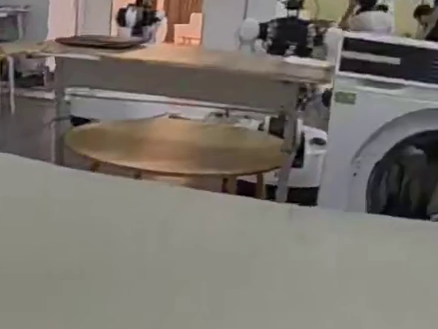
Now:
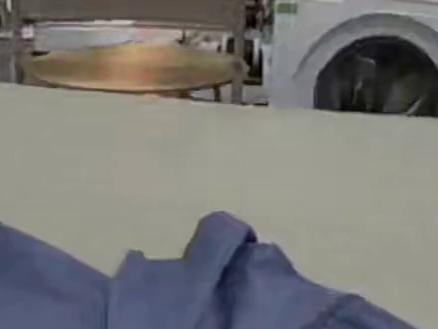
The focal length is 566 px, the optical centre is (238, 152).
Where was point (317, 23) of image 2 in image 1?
[375, 115]
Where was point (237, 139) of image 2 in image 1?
[304, 250]
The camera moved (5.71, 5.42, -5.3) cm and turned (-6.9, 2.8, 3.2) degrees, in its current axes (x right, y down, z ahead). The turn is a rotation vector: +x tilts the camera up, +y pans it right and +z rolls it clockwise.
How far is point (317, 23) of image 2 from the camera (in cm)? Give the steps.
In image 1: (375, 115)
Lens distortion: small
Without the rotation = (375, 115) rotated by (6.9, -2.8, -3.2) degrees = (344, 40)
Disparity in x = 344 - 317 = 27 px
Pixels from centre = 344 - 238 = 106 px
Depth = (focal length · move right - pixels from centre · move ahead) / disparity = (566 · 5.71 - 106 · (-5.3)) / 27 = (3231.86 - (-561.8)) / 27 = 3793.66 / 27 = 140.5 cm
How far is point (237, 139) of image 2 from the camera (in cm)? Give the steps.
In image 1: (304, 250)
Lens distortion: small
Without the rotation = (304, 250) rotated by (6.9, -2.8, -3.2) degrees = (279, 178)
Disparity in x = 279 - 237 = 42 px
Pixels from centre = 279 - 238 = 41 px
Depth = (focal length · move right - pixels from centre · move ahead) / disparity = (566 · 5.71 - 41 · (-5.3)) / 42 = (3231.86 - (-217.3)) / 42 = 3449.16 / 42 = 82.1 cm
